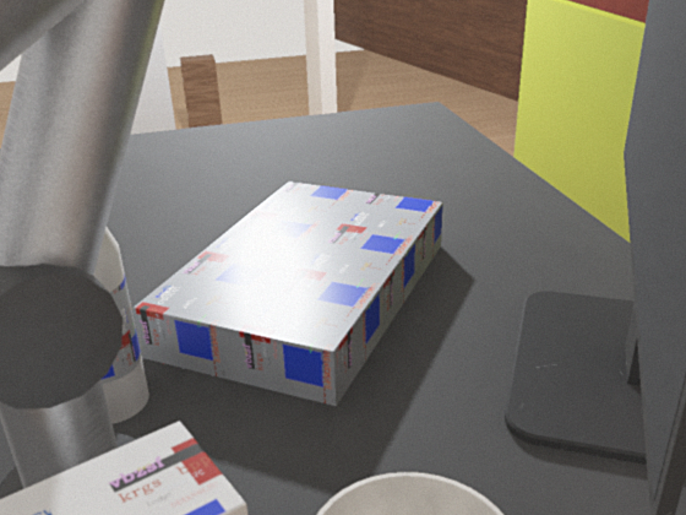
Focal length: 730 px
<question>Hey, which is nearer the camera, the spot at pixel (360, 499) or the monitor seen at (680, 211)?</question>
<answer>Comparing the spot at pixel (360, 499) with the monitor seen at (680, 211), the nearer to the camera is the monitor seen at (680, 211).</answer>
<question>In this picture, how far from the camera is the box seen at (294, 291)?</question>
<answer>The camera sees the box seen at (294, 291) at a depth of 0.647m.</answer>
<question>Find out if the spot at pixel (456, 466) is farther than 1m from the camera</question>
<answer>no</answer>
